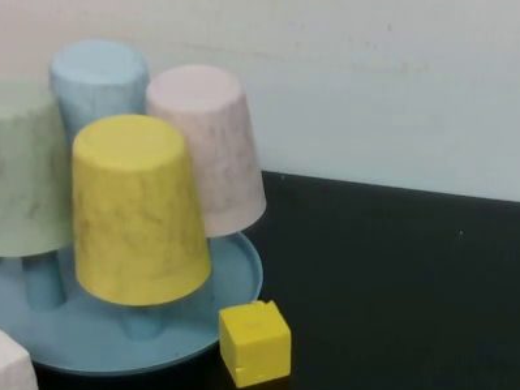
(1) Tell me how wide the yellow block located at (256, 338) is. Report lengths in centimetres.
Solution: roughly 4.1 centimetres
